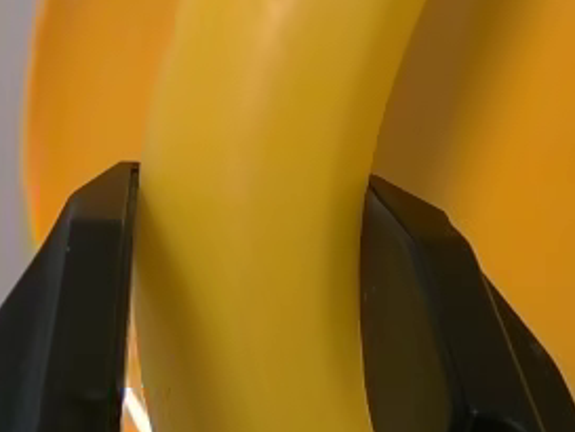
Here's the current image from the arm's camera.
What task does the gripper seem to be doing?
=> Grasping a banana
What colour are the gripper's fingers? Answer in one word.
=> Black
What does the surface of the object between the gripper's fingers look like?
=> It looks smooth, with soft shading along its length.
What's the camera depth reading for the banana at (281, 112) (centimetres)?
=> 11.5 centimeters.
